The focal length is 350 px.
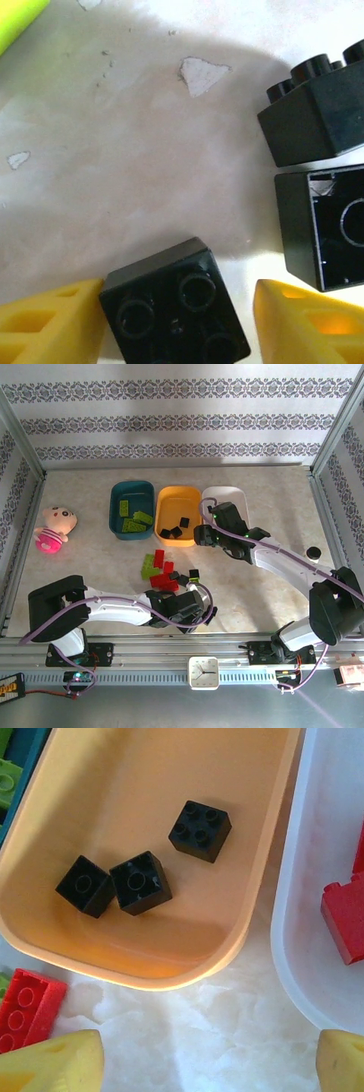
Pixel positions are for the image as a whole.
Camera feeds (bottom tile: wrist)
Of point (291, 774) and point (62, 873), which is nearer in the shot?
point (291, 774)

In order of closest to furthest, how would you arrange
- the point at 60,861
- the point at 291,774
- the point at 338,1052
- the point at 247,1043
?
the point at 338,1052
the point at 291,774
the point at 247,1043
the point at 60,861

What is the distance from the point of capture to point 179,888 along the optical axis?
0.826 feet

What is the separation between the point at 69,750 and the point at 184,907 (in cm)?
13.6

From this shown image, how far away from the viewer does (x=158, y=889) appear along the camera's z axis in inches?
9.15

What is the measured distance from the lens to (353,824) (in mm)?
224

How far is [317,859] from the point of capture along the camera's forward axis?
223 mm

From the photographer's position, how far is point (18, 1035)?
0.24 m

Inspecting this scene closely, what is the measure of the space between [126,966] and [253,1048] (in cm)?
9.4

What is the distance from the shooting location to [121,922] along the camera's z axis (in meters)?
0.26

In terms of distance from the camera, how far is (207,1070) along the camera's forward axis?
0.706 feet

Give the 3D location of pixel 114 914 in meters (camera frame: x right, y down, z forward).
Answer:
(-0.049, 0.003, 0.262)

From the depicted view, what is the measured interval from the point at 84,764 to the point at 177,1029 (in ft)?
0.66

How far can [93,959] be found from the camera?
0.23m

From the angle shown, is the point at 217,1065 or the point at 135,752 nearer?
the point at 217,1065

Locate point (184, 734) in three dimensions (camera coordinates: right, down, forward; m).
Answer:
(0.002, -0.143, 0.287)

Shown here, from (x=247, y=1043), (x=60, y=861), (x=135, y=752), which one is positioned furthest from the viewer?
(x=135, y=752)

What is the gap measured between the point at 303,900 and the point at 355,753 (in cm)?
11.4

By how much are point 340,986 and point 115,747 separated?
247mm

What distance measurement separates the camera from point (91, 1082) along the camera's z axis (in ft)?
0.28

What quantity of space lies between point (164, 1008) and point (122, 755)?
205mm

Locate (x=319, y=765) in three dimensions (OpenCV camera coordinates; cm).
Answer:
(8.6, -9.1, 21.6)
